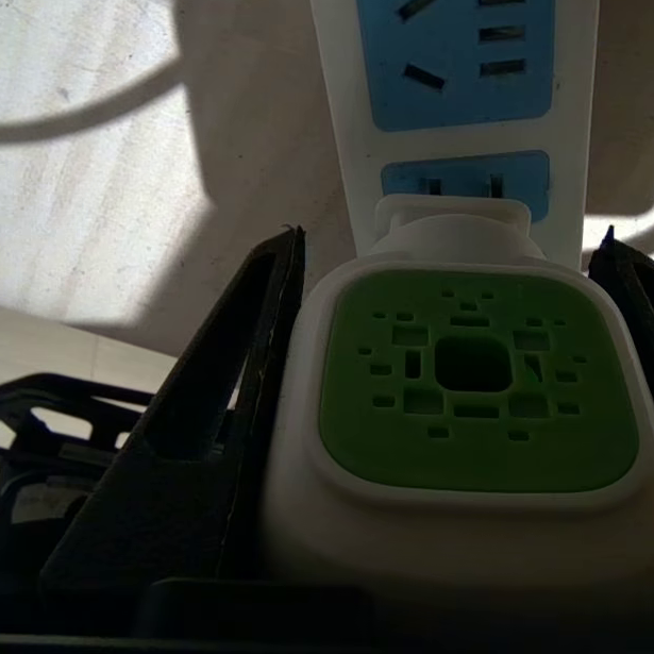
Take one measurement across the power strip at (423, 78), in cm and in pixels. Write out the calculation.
True span: about 5.0 cm
Edge pixels: (325, 78), (592, 78)
Apparent span = 592 - 325 = 267 px
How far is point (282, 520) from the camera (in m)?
0.077
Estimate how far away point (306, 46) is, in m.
0.152
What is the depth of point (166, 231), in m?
0.187
